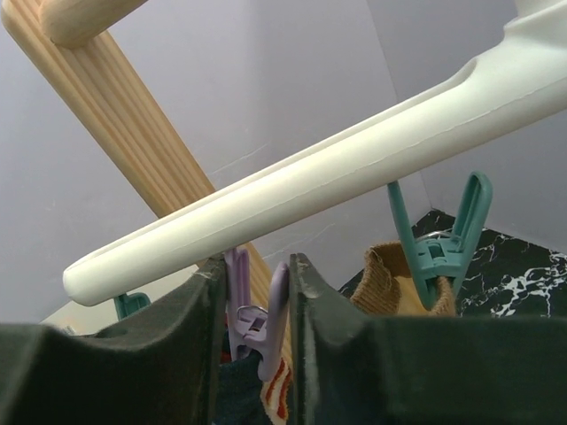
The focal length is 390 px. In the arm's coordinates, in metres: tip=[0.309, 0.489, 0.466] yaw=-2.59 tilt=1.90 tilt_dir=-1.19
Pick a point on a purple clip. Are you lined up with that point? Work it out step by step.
Purple clip: at (254, 325)
Where the gripper would land if it went straight down: (257, 261)
Offset right in the image ≈ -0.012 m
Offset up in the image ≈ -0.009 m
Image right, in the arm's axes = (cos(yaw), sin(yaw)) = (cos(-2.59), sin(-2.59)) = (-0.852, -0.524)
Image up, in the arm's axes = (-sin(yaw), cos(yaw)) = (0.524, -0.852)
Move = offset right * image right + offset up * image up = -0.012 * (-0.852, -0.524) + (-0.009) * (0.524, -0.852) = (0.006, 0.014) m
New position = tip + move = (0.309, 0.489) + (0.006, 0.014) = (0.315, 0.503) m
Distance to move = sqrt(0.006^2 + 0.014^2) = 0.015 m
Lined up (within 0.02 m)? 0.015 < 0.02, so yes
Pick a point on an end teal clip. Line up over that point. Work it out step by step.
End teal clip: at (438, 252)
Where the gripper would land if it went straight down: (257, 261)
Offset right in the image ≈ 0.064 m
Offset up in the image ≈ 0.002 m
Image right, in the arm's axes = (cos(yaw), sin(yaw)) = (cos(-2.59), sin(-2.59)) = (-0.852, -0.524)
Image up, in the arm's axes = (-sin(yaw), cos(yaw)) = (0.524, -0.852)
Move = offset right * image right + offset up * image up = 0.064 * (-0.852, -0.524) + 0.002 * (0.524, -0.852) = (-0.053, -0.035) m
New position = tip + move = (0.309, 0.489) + (-0.053, -0.035) = (0.256, 0.454) m
Distance to move = sqrt((-0.053)^2 + (-0.035)^2) = 0.064 m
Lined up before the move (within 0.02 m)? 0.064 >= 0.02, so no
